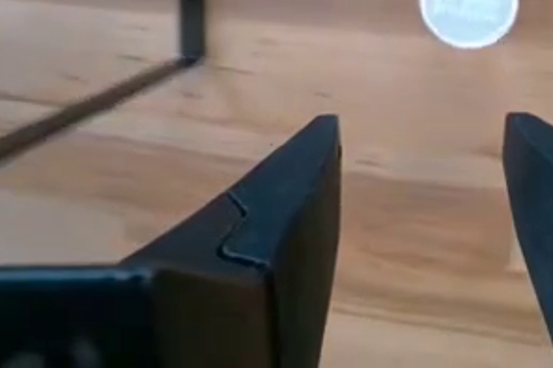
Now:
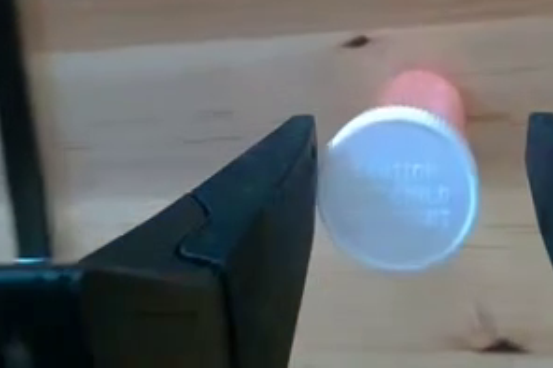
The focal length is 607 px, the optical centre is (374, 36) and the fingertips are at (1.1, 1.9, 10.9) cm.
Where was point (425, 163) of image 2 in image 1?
out of view
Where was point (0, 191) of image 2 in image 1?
[173, 5]
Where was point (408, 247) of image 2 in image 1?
[467, 34]
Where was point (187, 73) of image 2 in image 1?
out of view
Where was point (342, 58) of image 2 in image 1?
out of view
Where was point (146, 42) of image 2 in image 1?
out of view
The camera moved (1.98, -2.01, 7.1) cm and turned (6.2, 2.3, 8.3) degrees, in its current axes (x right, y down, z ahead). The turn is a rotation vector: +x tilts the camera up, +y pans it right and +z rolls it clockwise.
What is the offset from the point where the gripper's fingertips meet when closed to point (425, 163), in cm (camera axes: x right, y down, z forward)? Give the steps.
Match in image 1: out of view, so can't triangulate
Estimated depth ~ 10.2 cm
Right of the camera = (x - centre x) * depth / focal length = (425 - 374) * 10.2 / 607 = 0.9 cm
Down from the camera = (y - centre y) * depth / focal length = (163 - 36) * 10.2 / 607 = 2.1 cm
Offset = (right, down, depth) - fingertips = (0.9, 2.1, 10.2) - (1.1, 1.9, 10.9) = (-0.2, 0.2, -0.7) cm
Between the fingers? yes
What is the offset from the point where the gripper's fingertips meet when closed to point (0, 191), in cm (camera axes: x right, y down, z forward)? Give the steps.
Match in image 1: (173, 5)
Lens distortion: small
Without the rotation = (173, 5) rotated by (-6.2, -2.3, -8.3) degrees = (147, 102)
Shift in x = 147 - 0 = 147 px
Pixels from centre = 147 - 374 = -227 px
Depth = (focal length * move right - pixels from centre * move ahead) / shift = (607 * 1.98 - (-227) * 7.1) / 147 = (1201.86 - (-1611.7)) / 147 = 2813.56 / 147 = 19.1 cm
Right of the camera = (x - centre x) * depth / focal length = (0 - 374) * 19.1 / 607 = -11.8 cm
Down from the camera = (y - centre y) * depth / focal length = (191 - 36) * 19.1 / 607 = 4.9 cm
Offset = (right, down, depth) - fingertips = (-11.8, 4.9, 19.1) - (1.1, 1.9, 10.9) = (-12.9, 3.0, 8.2) cm
Between the fingers? no
